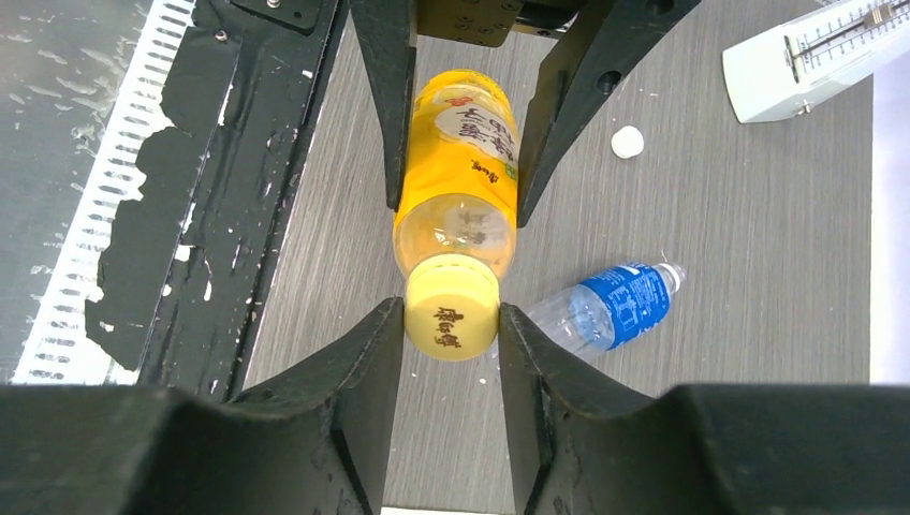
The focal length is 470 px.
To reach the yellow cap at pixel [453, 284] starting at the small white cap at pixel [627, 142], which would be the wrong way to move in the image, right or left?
Right.

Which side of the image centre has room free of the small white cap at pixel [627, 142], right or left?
Left.

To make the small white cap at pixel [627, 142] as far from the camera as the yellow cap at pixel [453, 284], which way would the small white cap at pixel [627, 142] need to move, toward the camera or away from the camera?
Toward the camera.

